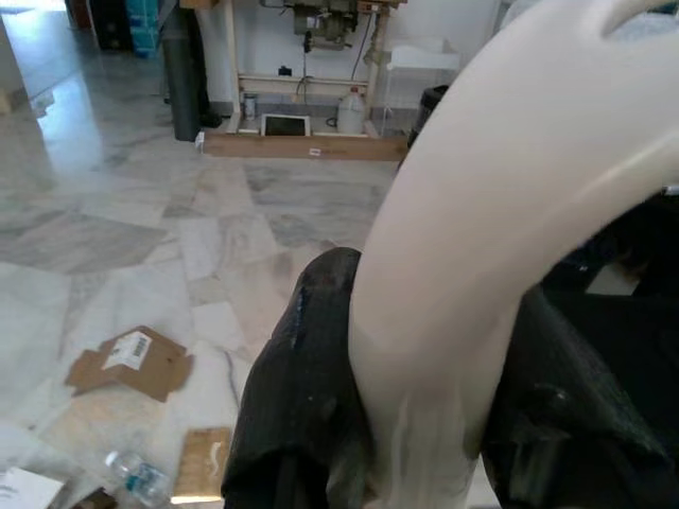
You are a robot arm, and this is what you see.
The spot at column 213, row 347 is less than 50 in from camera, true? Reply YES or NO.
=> YES.
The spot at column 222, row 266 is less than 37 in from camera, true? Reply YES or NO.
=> NO.
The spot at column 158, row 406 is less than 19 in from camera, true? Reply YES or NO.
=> NO.
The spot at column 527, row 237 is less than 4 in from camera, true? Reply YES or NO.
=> YES.
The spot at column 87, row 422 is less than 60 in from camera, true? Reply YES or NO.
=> YES.
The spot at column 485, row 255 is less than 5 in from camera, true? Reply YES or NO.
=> YES.
